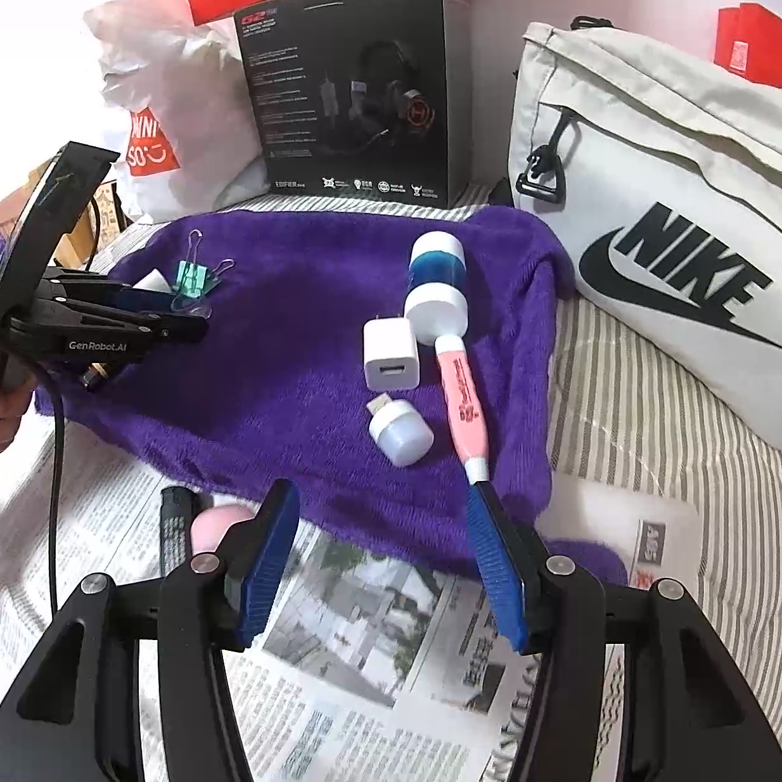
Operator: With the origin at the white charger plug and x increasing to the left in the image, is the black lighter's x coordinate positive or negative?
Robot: positive
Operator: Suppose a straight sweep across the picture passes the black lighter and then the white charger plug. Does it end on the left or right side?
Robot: right
